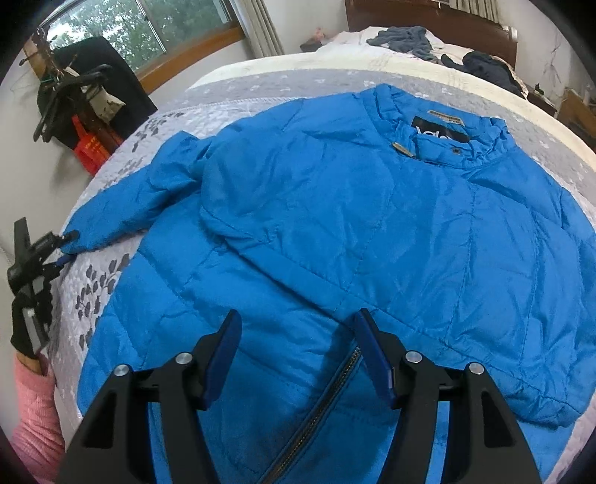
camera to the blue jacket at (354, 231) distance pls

144 mm.

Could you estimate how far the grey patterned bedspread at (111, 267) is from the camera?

220 mm.

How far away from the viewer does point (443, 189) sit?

145 mm.

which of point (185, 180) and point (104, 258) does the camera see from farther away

Point (104, 258).

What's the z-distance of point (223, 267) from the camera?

159 mm.

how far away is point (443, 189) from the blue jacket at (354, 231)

83 mm.

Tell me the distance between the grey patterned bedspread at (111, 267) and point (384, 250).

305 mm.

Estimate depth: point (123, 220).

206 mm.

